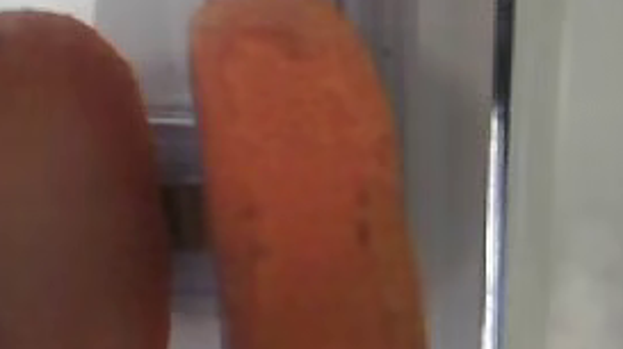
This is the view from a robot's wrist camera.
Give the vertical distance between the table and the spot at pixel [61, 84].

4.5 cm

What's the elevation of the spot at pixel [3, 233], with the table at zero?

6.6 cm

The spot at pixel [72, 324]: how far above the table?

5.4 cm

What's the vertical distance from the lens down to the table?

17.2 cm

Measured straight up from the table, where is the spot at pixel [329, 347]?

9.0 cm

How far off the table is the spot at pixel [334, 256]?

8.5 cm

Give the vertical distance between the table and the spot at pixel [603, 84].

0.0 cm

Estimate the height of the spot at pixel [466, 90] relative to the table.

0.0 cm

